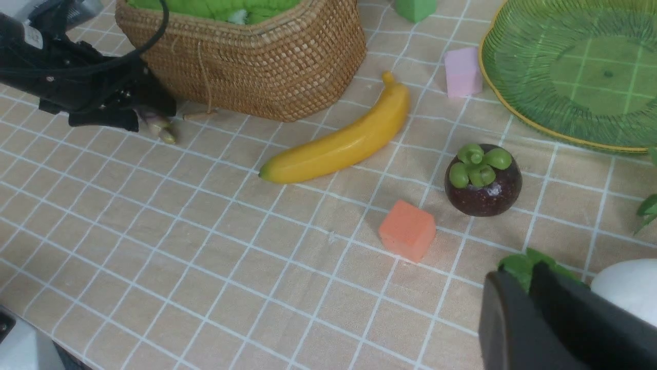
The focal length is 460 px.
**Out of the surface at [198, 314] and the white radish @ [629, 288], which one is the farther away?**
The surface at [198, 314]

**Depth of the surface at [23, 339] from the viewer (cm)? Round it.**
47 centimeters

**What's the distance to the surface at [400, 349] from the camera position (cm)? Round it.**
38 centimeters

**So how far away from us is the surface at [76, 166] in this picture (cm)? Round it.**
59 centimeters

